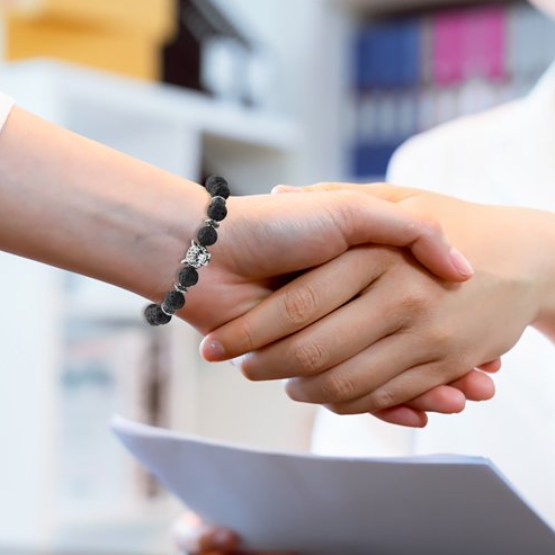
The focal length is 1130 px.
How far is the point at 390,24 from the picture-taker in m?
2.91

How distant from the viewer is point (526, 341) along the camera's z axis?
3.91 ft

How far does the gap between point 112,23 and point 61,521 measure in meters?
0.97

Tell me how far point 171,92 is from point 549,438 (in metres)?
1.40

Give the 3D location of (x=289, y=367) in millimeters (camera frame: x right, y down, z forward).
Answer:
(9, 62, 777)

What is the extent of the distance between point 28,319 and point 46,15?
1.91 ft

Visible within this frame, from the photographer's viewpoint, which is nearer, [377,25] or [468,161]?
[468,161]

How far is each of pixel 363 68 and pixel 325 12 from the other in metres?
0.18

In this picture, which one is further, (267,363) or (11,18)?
(11,18)

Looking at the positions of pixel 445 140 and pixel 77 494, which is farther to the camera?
pixel 77 494

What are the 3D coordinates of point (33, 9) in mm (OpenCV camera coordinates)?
(-455, -500, 2101)

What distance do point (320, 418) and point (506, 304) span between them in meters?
0.51

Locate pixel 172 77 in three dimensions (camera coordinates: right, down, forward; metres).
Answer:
(-0.23, -0.44, 2.47)

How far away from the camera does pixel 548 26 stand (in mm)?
2591

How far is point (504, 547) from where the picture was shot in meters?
0.71

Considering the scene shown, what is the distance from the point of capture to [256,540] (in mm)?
876

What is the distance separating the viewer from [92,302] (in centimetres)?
223

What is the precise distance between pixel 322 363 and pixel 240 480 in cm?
10

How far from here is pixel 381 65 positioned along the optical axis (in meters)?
2.81

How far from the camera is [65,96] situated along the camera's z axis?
209 cm

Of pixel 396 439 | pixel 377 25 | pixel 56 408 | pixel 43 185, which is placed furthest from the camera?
pixel 377 25

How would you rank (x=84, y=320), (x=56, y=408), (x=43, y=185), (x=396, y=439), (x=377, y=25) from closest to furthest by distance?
1. (x=43, y=185)
2. (x=396, y=439)
3. (x=56, y=408)
4. (x=84, y=320)
5. (x=377, y=25)

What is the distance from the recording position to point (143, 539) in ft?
7.69
